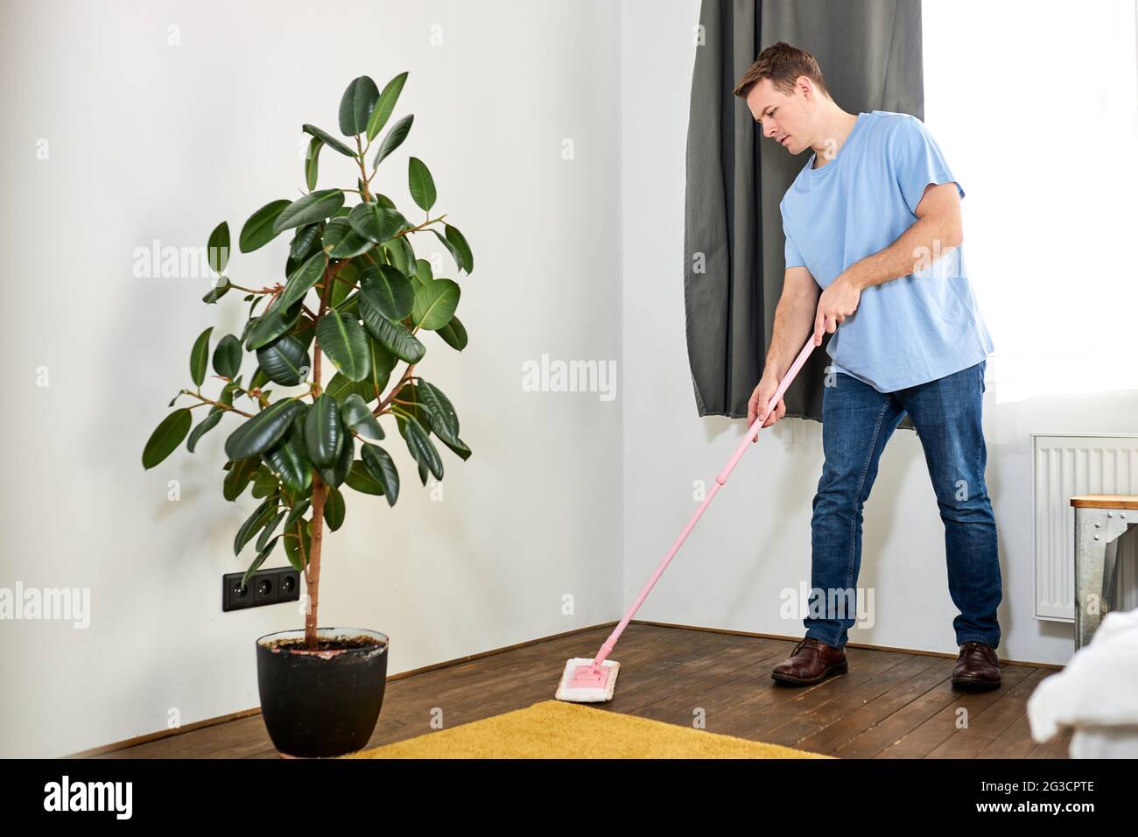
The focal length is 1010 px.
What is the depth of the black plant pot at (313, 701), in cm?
175.0
